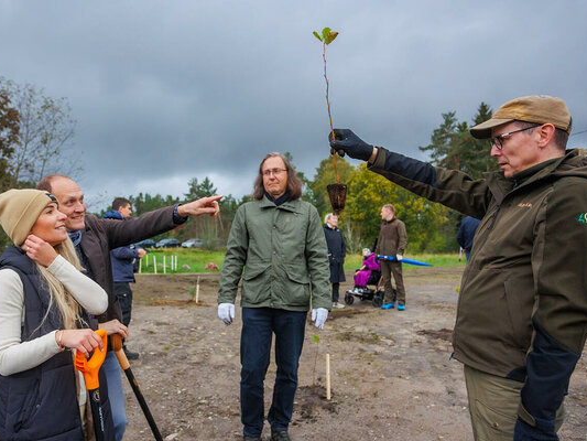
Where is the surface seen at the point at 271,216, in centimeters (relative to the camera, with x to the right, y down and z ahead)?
(-18, -3, 325)

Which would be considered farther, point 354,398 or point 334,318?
point 334,318

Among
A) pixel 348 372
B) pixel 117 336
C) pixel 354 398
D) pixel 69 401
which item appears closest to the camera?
pixel 69 401

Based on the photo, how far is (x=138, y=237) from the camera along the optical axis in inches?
102

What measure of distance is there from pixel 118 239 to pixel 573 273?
2512mm

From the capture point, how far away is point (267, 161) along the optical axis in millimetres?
3340

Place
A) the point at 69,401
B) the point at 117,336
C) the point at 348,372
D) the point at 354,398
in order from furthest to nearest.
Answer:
the point at 348,372 → the point at 354,398 → the point at 117,336 → the point at 69,401

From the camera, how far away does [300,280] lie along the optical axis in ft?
10.2

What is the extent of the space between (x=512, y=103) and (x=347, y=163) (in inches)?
1878

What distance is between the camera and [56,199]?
2136mm

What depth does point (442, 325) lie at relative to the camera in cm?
714

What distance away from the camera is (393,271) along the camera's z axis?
27.9 feet

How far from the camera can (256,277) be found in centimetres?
313

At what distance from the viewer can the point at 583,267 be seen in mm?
1519

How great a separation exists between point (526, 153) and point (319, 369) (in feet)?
12.7

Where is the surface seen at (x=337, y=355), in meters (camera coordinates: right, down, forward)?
(0.62, 1.90, 5.47)

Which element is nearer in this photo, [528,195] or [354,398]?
[528,195]

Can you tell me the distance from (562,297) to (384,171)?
1266mm

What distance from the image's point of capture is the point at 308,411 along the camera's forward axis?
381 cm

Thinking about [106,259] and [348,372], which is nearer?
[106,259]

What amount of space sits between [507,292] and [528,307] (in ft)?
0.32

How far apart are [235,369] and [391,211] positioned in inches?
205

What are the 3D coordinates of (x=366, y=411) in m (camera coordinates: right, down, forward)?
(0.71, 1.87, 3.80)
